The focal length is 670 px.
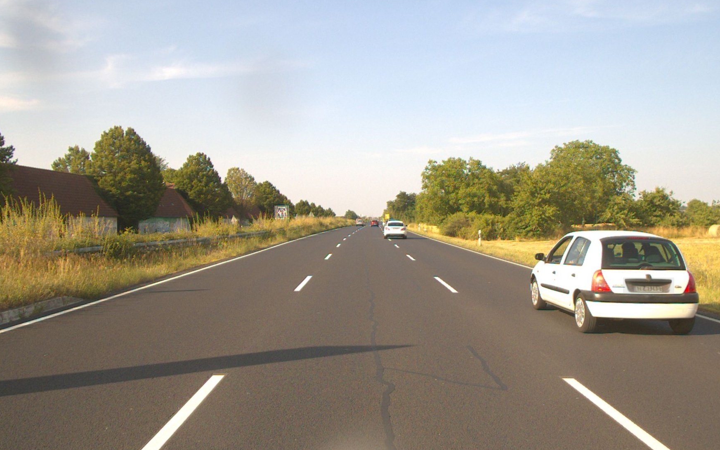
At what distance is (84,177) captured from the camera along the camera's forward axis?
6970 cm

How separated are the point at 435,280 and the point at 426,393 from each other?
434 inches

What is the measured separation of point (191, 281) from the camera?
1692 centimetres

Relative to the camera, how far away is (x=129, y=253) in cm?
2026

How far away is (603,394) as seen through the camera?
19.6 feet

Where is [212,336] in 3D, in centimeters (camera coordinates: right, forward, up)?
(-197, 898, -142)

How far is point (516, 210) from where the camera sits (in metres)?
66.6

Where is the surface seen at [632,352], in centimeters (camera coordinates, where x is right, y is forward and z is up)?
(328, 793, -147)

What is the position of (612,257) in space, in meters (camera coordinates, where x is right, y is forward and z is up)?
(3.31, 8.65, -0.41)

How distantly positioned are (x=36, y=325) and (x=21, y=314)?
586 millimetres

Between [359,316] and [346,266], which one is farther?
[346,266]

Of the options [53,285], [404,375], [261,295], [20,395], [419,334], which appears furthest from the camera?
[261,295]

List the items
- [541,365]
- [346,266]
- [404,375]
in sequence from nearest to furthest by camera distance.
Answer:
[404,375]
[541,365]
[346,266]

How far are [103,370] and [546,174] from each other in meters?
66.2

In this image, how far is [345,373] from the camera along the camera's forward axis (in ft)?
22.5

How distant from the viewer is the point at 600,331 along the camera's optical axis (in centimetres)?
872

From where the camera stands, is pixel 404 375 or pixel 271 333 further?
pixel 271 333

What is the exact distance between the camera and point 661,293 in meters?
8.23

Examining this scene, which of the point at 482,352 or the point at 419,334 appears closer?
the point at 482,352

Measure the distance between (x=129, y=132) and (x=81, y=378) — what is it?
234 feet

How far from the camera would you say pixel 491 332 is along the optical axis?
9273 millimetres

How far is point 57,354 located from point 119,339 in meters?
1.11

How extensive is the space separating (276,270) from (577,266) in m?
12.3
